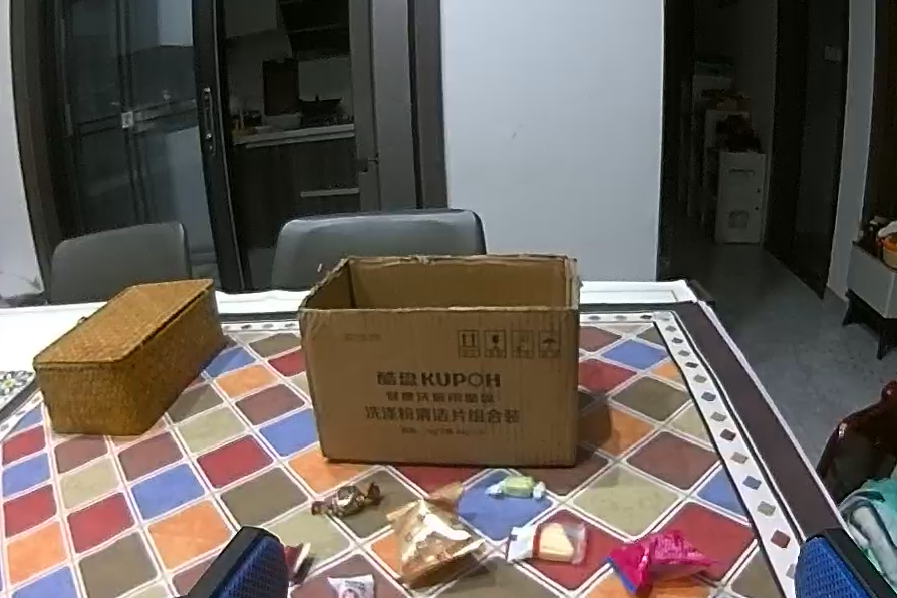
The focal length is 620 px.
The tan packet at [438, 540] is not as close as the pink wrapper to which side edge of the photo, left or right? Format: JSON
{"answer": "right"}
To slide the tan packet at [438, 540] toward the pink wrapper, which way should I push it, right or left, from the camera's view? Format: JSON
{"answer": "right"}
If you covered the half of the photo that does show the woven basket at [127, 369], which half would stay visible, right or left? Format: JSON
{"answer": "right"}
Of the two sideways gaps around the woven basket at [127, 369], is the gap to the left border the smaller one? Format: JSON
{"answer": "yes"}
